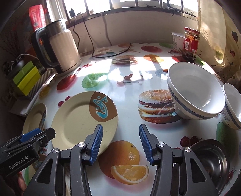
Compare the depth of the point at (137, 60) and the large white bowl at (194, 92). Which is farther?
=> point at (137, 60)
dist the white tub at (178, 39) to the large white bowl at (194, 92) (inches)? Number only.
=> 11.7
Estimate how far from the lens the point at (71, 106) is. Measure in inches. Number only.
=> 7.3
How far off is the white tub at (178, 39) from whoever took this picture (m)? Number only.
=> 0.266
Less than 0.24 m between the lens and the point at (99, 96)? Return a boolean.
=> true
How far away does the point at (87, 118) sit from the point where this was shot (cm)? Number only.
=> 16.6
